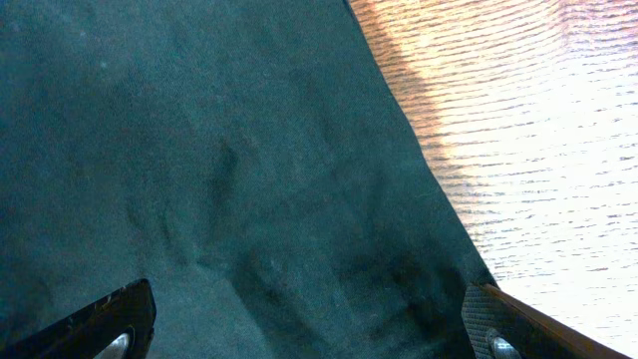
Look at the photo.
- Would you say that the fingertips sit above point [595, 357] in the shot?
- Yes
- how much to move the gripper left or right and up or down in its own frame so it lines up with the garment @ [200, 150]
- Left 4.4cm and up 3.0cm
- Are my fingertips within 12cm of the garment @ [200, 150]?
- Yes
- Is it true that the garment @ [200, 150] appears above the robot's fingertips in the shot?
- Yes
